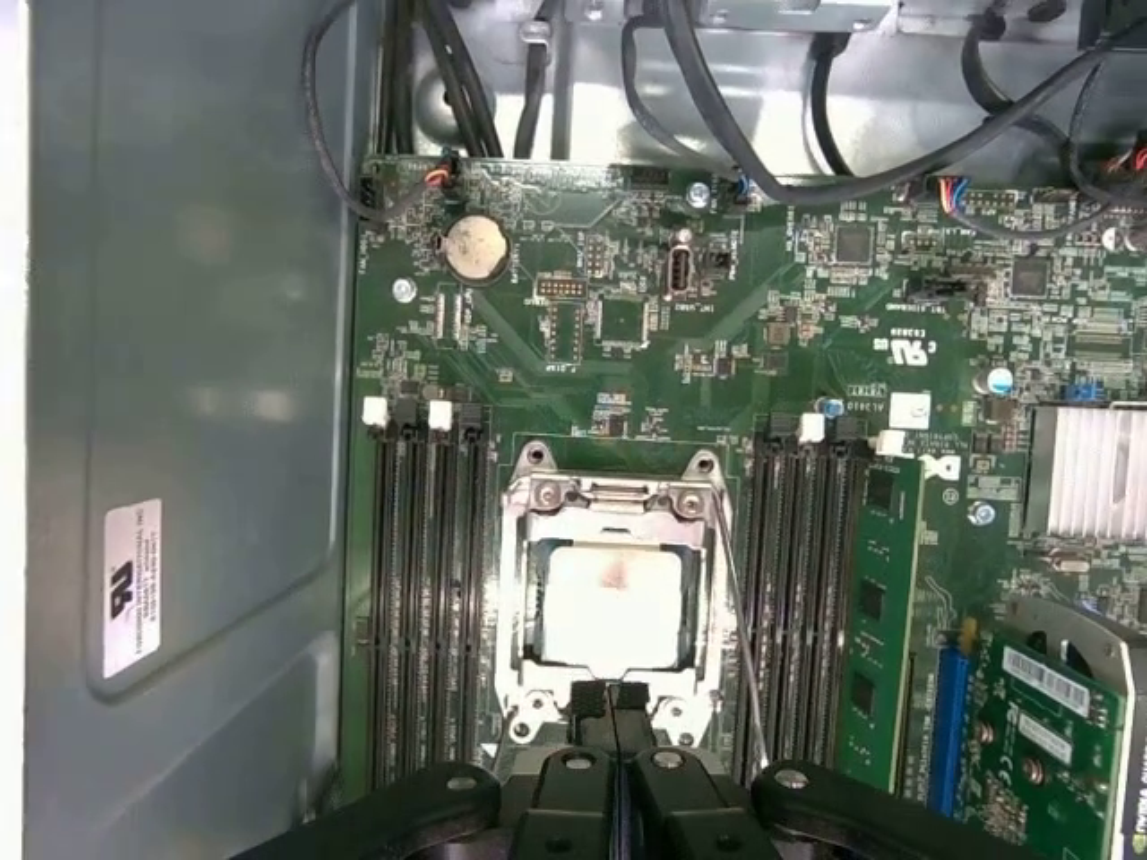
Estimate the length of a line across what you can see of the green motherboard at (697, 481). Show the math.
Real size ≈ 22.6 cm
Edges: (350, 478), (1030, 484)
Size in pixels = √((1030 − 350)² + (484 − 478)²) = 680 px
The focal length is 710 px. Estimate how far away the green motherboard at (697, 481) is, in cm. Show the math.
Depth = focal length × real size ÷ size in pixels = 710 × 22.6 ÷ 680 = 23.6 cm
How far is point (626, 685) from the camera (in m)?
0.15
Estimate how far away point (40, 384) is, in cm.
9.8
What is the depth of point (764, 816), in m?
0.11
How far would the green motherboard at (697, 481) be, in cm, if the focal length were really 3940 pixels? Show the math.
Depth = focal length × real size ÷ size in pixels = 3940 × 22.6 ÷ 680 = 130.9 cm
